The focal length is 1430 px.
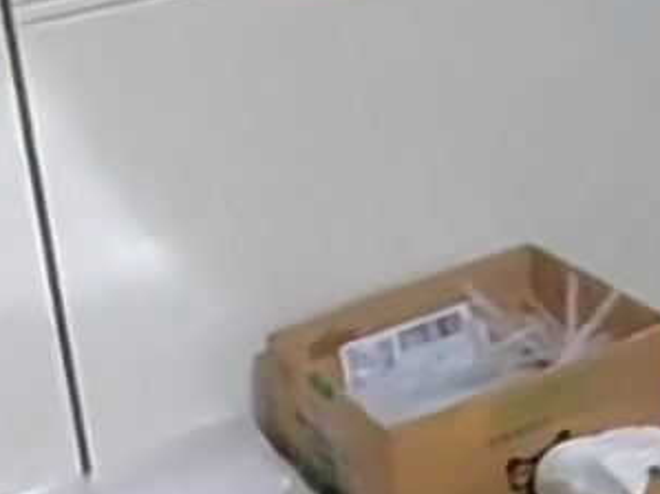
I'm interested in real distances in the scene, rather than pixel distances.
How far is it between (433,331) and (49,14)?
294mm

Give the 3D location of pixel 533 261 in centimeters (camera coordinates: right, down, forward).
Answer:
(12.1, 0.8, 86.1)

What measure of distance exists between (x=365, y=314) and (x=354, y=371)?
1.29 inches

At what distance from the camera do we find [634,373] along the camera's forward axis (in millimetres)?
748

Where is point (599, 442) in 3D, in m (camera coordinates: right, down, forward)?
(0.136, 0.098, 0.735)

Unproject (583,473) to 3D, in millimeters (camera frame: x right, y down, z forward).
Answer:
(125, 111, 716)

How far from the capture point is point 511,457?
0.73 metres

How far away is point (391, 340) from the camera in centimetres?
82.0

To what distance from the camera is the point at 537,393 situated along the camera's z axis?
0.73 meters

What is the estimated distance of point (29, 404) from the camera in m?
0.77

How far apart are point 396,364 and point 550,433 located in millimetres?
114

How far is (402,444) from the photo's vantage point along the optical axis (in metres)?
0.69

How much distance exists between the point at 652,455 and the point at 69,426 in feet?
1.01

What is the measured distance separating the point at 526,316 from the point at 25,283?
0.29m

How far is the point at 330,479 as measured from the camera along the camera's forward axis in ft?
2.50

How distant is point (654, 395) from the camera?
0.76 meters

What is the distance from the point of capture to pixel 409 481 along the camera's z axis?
2.275 ft

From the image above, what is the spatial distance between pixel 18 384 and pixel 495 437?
255 mm
